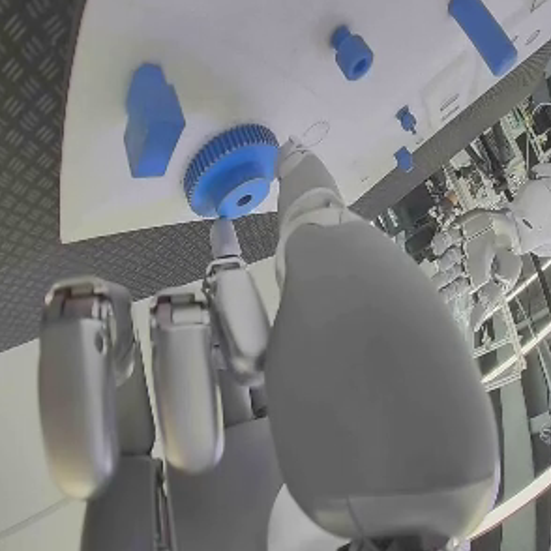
Give me the signed offset of the toothed gear from the camera along each of the axes x right, y down, z forward, in mm. Answer: (-29, -38, 121)
